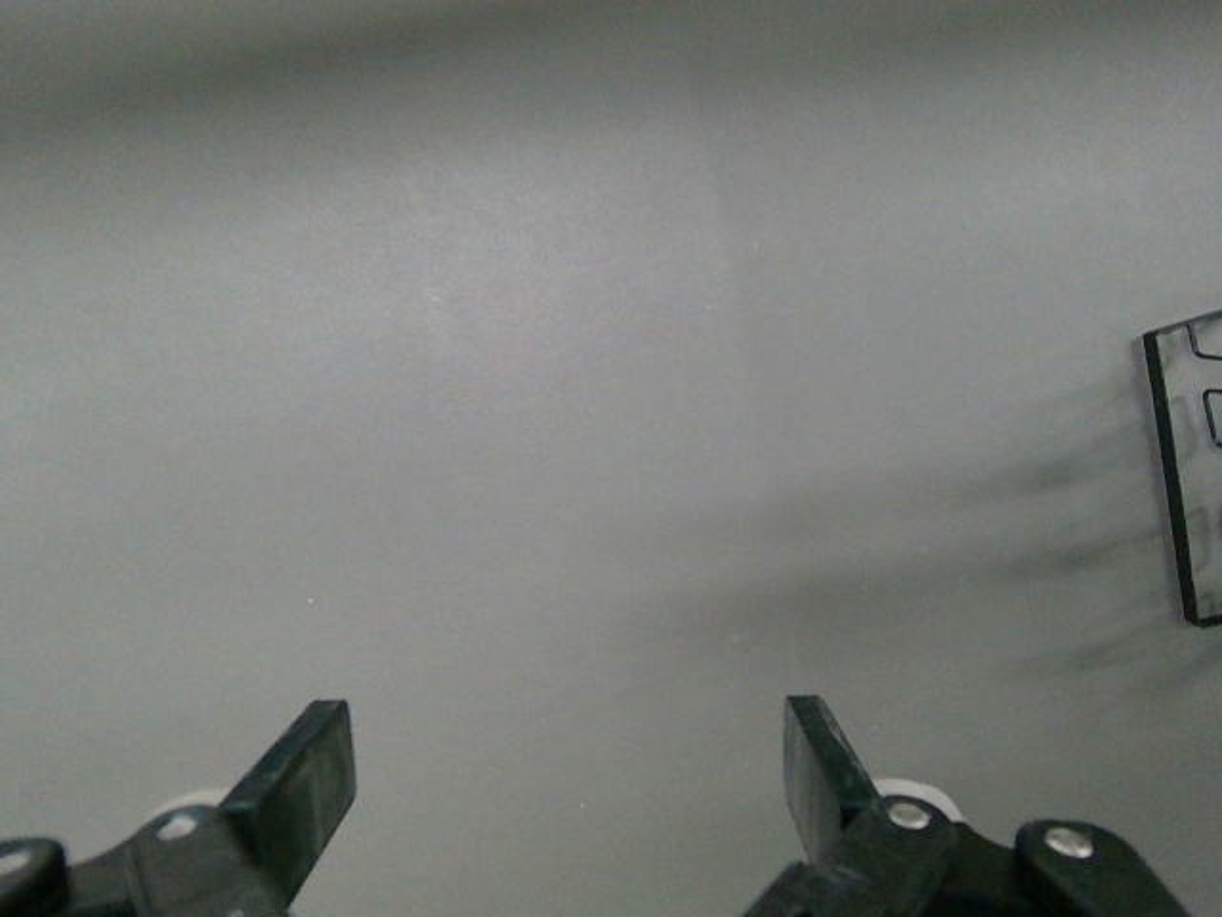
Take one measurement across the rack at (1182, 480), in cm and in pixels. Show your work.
Real span ≈ 20.7 cm
Edge pixels: (1180, 323), (1180, 600)
Span in the image = 600 − 323 = 277 px
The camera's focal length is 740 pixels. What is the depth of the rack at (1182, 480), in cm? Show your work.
Depth = focal length × real span / span in the image = 740 × 20.7 / 277 = 55.3 cm
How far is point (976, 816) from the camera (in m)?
0.585
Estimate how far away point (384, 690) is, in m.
0.583
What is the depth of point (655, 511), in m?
0.555
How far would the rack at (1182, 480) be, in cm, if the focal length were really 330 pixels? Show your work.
Depth = focal length × real span / span in the image = 330 × 20.7 / 277 = 24.7 cm
